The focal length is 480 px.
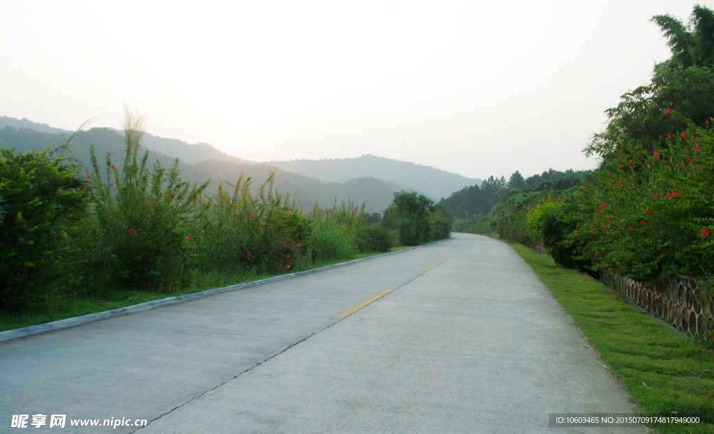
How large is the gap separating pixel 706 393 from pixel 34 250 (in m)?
8.06

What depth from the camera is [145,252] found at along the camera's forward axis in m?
9.30

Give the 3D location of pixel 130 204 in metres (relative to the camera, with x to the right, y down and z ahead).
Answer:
(-4.39, -0.24, 9.33)

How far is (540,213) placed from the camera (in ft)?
68.0

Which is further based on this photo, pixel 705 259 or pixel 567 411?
pixel 705 259

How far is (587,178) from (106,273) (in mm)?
19658

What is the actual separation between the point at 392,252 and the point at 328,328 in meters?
19.7

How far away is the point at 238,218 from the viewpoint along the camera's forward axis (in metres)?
13.9

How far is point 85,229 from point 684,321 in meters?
10.1

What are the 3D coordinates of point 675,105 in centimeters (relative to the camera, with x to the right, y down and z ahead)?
(1166, -409, 1756)

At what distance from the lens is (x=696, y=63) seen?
24.6 m

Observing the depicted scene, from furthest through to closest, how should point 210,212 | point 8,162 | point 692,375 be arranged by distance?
point 210,212, point 8,162, point 692,375

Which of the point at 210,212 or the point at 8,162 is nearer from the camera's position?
the point at 8,162

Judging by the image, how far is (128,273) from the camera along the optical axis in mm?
9172

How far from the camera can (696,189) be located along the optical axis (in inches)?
233

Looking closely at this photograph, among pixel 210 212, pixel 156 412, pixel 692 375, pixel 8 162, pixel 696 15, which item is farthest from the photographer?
pixel 696 15

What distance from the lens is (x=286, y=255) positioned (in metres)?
14.5

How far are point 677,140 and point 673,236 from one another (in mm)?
3127

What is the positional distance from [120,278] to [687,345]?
30.8 ft

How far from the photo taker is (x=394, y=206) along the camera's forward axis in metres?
42.6

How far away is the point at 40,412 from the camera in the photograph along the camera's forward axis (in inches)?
149

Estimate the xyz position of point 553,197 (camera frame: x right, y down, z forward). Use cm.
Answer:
(1151, -112, 2819)

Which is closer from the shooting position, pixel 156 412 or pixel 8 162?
pixel 156 412
